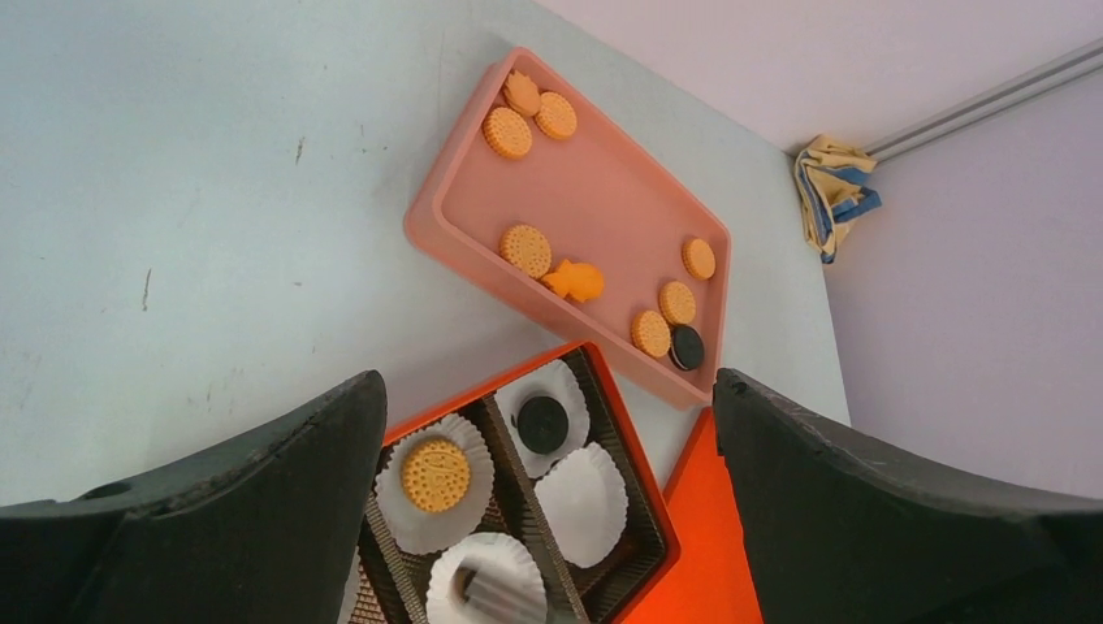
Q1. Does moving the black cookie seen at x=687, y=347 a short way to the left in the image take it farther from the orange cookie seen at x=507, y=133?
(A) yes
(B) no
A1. B

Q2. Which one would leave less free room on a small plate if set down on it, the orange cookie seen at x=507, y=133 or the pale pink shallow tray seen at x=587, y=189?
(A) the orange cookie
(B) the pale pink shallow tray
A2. B

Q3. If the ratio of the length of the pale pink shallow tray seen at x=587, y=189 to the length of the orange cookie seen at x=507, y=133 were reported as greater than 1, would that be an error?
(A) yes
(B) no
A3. B

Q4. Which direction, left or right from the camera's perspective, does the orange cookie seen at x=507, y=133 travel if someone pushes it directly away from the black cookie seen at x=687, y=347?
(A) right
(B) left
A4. B

